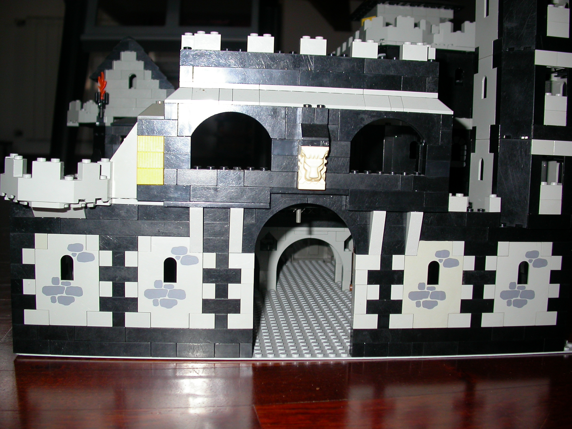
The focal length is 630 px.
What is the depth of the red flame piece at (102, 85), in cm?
63.2
